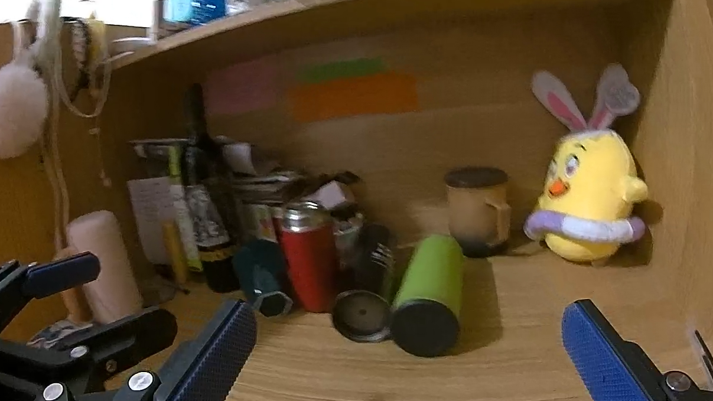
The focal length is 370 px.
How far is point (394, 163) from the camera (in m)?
0.59
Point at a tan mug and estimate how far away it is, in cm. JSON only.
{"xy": [478, 207], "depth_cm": 49.1}
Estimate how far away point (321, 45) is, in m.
0.54
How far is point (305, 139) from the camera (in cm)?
59.5
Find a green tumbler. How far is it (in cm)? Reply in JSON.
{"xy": [425, 311], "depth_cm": 31.2}
